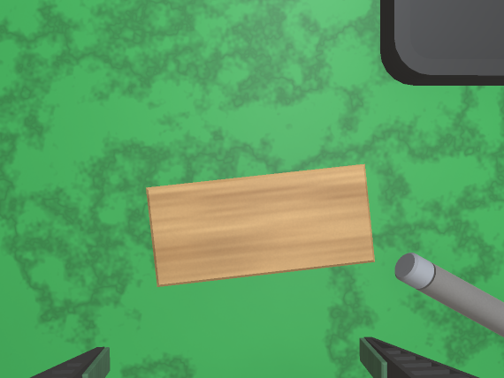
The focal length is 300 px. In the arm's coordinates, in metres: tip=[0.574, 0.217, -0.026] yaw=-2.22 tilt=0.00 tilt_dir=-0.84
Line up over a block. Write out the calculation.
Block: pixel (260, 224)
Spot straight below the gripper: (234, 315)
Gap right in the image ≈ 0.011 m
Gap up in the image ≈ 0.046 m
Image right, in the arm's axes = (cos(yaw), sin(yaw)) = (cos(-2.22), sin(-2.22)) = (-0.605, -0.797)
Image up, in the arm's axes = (-sin(yaw), cos(yaw)) = (0.797, -0.605)
Move = gap right * image right + gap up * image up = 0.011 * (-0.605, -0.797) + 0.046 * (0.797, -0.605) = (0.030, -0.037) m
New position = tip + move = (0.574, 0.217) + (0.030, -0.037) = (0.604, 0.180) m
Distance to move = sqrt(0.030^2 + (-0.037)^2) = 0.048 m
Already lined up (within 0.02 m)? 0.048 >= 0.02, so no
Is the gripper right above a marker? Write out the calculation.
Marker: pixel (460, 296)
Spot straight below the gripper: (234, 315)
Gap right in the image ≈ 0.100 m
Gap up in the image ≈ 0.011 m
Image right, in the arm's axes = (cos(yaw), sin(yaw)) = (cos(-2.22), sin(-2.22)) = (-0.605, -0.797)
Image up, in the arm's axes = (-sin(yaw), cos(yaw)) = (0.797, -0.605)
Move = gap right * image right + gap up * image up = 0.100 * (-0.605, -0.797) + 0.011 * (0.797, -0.605) = (-0.052, -0.086) m
New position = tip + move = (0.574, 0.217) + (-0.052, -0.086) = (0.522, 0.131) m
Distance to move = sqrt((-0.052)^2 + (-0.086)^2) = 0.100 m
Lined up (within 0.02 m)? 0.100 >= 0.02, so no
